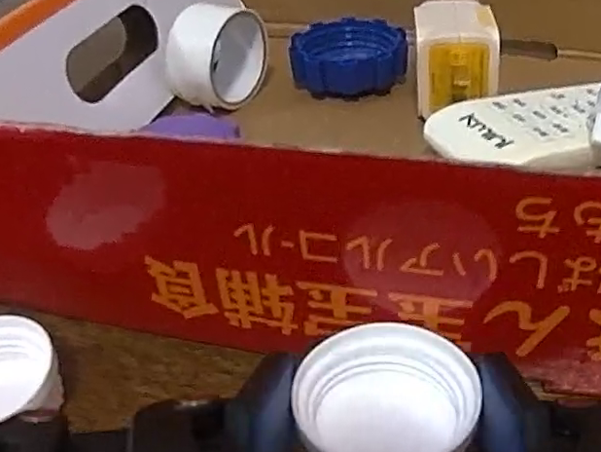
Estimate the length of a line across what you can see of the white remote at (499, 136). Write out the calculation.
Physical span ≈ 5.7 cm
Opposite edges: (429, 145), (589, 126)
Span in pixels = √((589 − 429)² + (145 − 126)²) = 161 px
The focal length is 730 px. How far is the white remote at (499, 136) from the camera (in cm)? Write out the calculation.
Depth = focal length × physical span / span in pixels = 730 × 5.7 / 161 = 25.8 cm
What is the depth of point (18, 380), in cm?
16.6
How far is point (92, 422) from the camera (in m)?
0.170
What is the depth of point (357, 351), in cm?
13.6
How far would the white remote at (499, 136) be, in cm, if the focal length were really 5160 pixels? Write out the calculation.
Depth = focal length × physical span / span in pixels = 5160 × 5.7 / 161 = 182.7 cm
